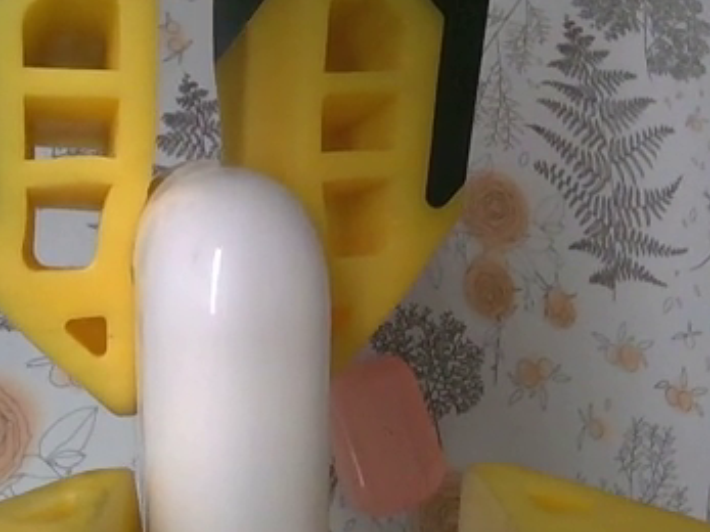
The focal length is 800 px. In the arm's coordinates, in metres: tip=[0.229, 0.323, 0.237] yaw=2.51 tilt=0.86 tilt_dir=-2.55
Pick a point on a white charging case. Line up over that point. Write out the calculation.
White charging case: at (232, 426)
Where the gripper would land: (302, 504)
Error right in the image ≈ -0.012 m
Error up in the image ≈ 0.008 m
Image right, in the arm's axes = (cos(yaw), sin(yaw)) = (cos(2.51), sin(2.51)) = (-0.807, 0.590)
Image up, in the arm's axes = (-sin(yaw), cos(yaw)) = (-0.590, -0.807)
Move = error right × image right + error up × image up = -0.012 × (-0.807, 0.590) + 0.008 × (-0.590, -0.807) = (0.005, -0.014) m
Target = tip + move = (0.229, 0.323) + (0.005, -0.014) = (0.234, 0.309) m
Length of the move = √(0.005² + (-0.014)²) = 0.015 m
Lined up to begin with (within 0.02 m)? 0.015 < 0.02, so yes
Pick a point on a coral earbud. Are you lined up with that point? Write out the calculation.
Coral earbud: at (377, 447)
Where the gripper would land: (302, 504)
Error right in the image ≈ 0.112 m
Error up in the image ≈ 0.018 m
Image right, in the arm's axes = (cos(yaw), sin(yaw)) = (cos(2.51), sin(2.51)) = (-0.807, 0.590)
Image up, in the arm's axes = (-sin(yaw), cos(yaw)) = (-0.590, -0.807)
Move = error right × image right + error up × image up = 0.112 × (-0.807, 0.590) + 0.018 × (-0.590, -0.807) = (-0.101, 0.052) m
Target = tip + move = (0.229, 0.323) + (-0.101, 0.052) = (0.128, 0.375) m
Length of the move = √((-0.101)² + 0.052²) = 0.114 m
Lined up (within 0.02 m)? 0.114 ≥ 0.02, so no
